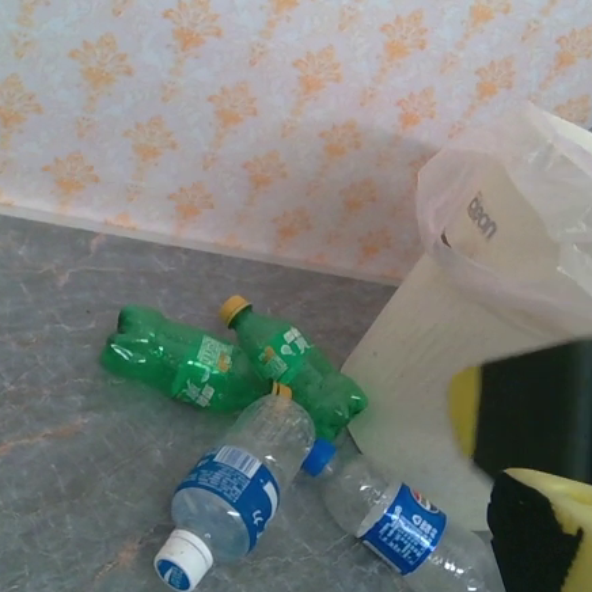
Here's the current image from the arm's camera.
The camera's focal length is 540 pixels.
Input: When handing tools across in bottom-to-top image order, which of the white cap near (183, 560) or the blue cap near (319, 458) passes over last?
Output: the blue cap
Input: In a Cartesian frame with y pointing up over the image, would subtracting the y of the blue cap near (319, 458) from the y of the white cap near (183, 560) give a negative or positive number?
Output: negative
Input: If someone named the wrong side of the blue cap near (319, 458) for the white cap near (183, 560) from the camera's view, which side would the error say: left or right?
Output: right
